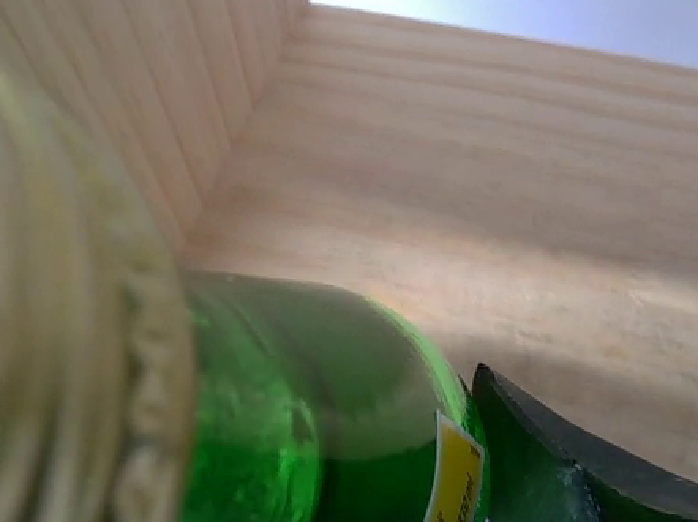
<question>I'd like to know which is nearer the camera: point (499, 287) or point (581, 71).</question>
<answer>point (499, 287)</answer>
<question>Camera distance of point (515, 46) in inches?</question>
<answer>11.2</answer>
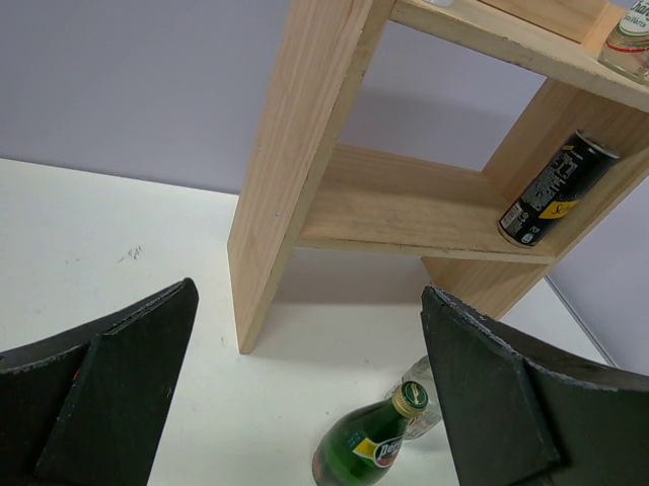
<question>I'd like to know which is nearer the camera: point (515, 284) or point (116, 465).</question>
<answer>point (116, 465)</answer>
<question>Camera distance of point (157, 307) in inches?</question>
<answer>4.6</answer>
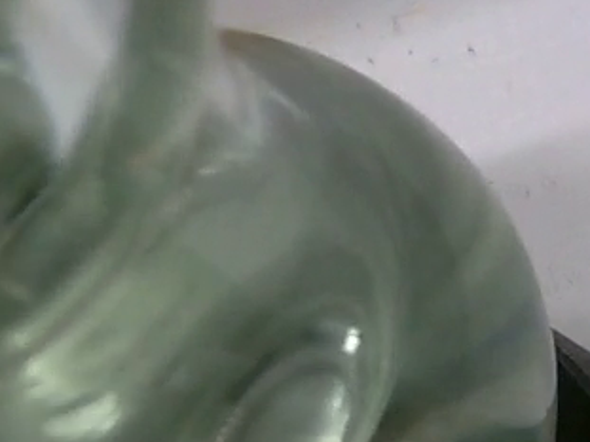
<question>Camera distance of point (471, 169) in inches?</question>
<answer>7.4</answer>
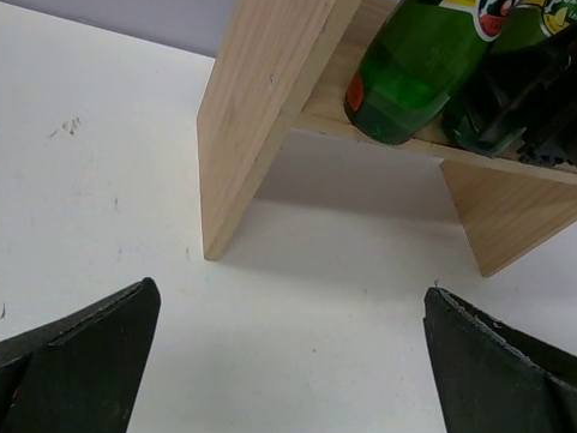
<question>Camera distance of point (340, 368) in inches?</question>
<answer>18.5</answer>
